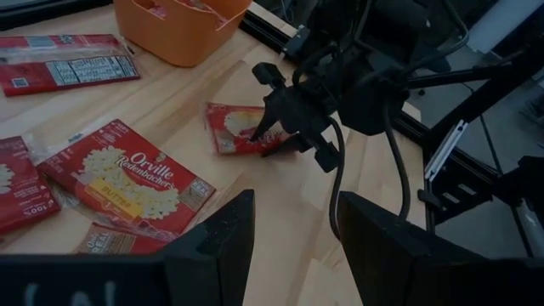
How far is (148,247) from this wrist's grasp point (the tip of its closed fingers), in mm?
235

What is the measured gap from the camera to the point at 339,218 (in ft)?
0.330

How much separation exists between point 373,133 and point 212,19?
29.4 centimetres

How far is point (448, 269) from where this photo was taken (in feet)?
0.161

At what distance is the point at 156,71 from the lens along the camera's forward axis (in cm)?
45.6

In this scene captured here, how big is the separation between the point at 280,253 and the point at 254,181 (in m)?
0.109

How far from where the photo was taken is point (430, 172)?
62.1 centimetres

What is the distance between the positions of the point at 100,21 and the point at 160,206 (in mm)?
371

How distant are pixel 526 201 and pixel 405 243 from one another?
2.916 ft

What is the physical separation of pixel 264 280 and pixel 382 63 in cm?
27.9

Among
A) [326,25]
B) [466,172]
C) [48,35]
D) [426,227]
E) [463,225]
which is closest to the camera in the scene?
[48,35]

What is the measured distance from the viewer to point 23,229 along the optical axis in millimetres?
256

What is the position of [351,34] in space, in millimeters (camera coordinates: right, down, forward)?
(90, -140, 317)

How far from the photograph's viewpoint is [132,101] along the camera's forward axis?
15.64 inches

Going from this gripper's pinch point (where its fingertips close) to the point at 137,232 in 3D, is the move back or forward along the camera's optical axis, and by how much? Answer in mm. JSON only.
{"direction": "forward", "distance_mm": 178}

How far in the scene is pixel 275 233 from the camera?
36.8 centimetres

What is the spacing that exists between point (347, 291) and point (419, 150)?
45.6cm

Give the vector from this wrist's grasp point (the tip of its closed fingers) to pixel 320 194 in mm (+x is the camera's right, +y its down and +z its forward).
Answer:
(64, 43, 336)

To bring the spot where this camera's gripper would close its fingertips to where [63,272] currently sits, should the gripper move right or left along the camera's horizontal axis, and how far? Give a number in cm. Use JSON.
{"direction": "left", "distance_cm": 3.6}

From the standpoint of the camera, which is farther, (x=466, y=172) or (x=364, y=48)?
(x=466, y=172)

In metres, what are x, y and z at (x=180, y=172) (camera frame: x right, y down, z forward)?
(-0.119, 0.022, 0.352)

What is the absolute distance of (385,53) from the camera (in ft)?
1.039

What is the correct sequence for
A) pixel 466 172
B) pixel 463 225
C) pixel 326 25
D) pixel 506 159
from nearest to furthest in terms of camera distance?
pixel 326 25 < pixel 466 172 < pixel 463 225 < pixel 506 159

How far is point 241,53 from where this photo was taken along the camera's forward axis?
0.602 meters

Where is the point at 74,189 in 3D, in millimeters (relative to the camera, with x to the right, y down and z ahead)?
(-210, 36, 286)

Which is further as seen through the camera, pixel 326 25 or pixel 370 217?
pixel 326 25

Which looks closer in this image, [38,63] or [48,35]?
[38,63]
